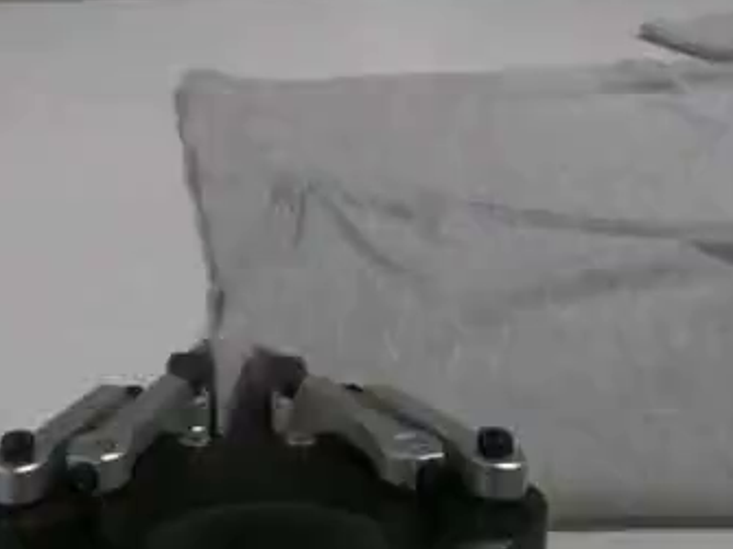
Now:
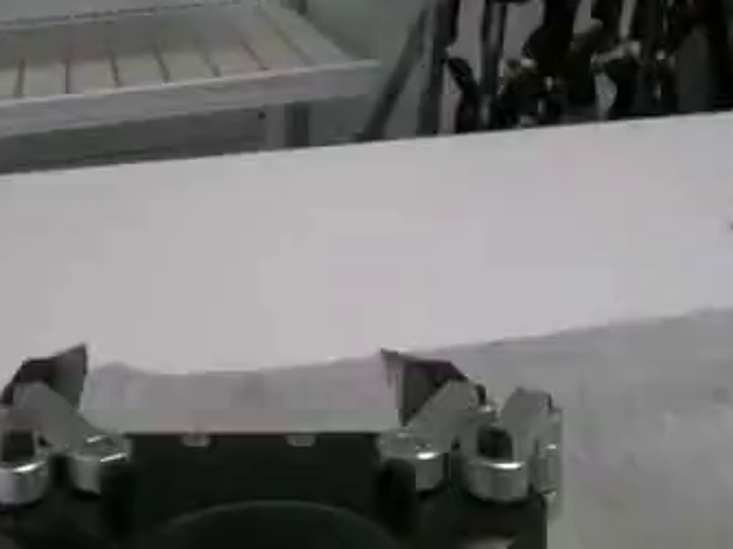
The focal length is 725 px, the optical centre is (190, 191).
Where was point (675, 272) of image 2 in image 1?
[584, 55]
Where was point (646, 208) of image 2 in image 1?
[584, 27]
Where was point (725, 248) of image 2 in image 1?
[628, 46]
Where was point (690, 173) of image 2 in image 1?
[630, 11]
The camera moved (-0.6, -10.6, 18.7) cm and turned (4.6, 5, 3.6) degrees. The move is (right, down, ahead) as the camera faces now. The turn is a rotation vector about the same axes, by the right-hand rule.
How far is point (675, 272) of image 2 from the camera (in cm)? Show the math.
In image 1: (584, 55)
Lens distortion: small
Corrected for the turn = (584, 55) rotated by (-4.6, -5, -3.6) degrees = (494, 98)
Parallax in x = 494 - 675 = -181 px
Pixels from centre = 494 - 190 = 304 px
Depth = (focal length * move right - pixels from centre * move ahead) / parallax = (725 * (-0.6) - 304 * 18.7) / (-181) = (-435 - 5684.8) / (-181) = -6119.8 / (-181) = 33.8 cm
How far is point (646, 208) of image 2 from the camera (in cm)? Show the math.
In image 1: (584, 27)
Lens distortion: small
Corrected for the turn = (584, 27) rotated by (-4.6, -5, -3.6) degrees = (492, 72)
Parallax in x = 492 - 646 = -154 px
Pixels from centre = 492 - 190 = 302 px
Depth = (focal length * move right - pixels from centre * move ahead) / parallax = (725 * (-0.6) - 302 * 18.7) / (-154) = (-435 - 5647.4) / (-154) = -6082.4 / (-154) = 39.5 cm
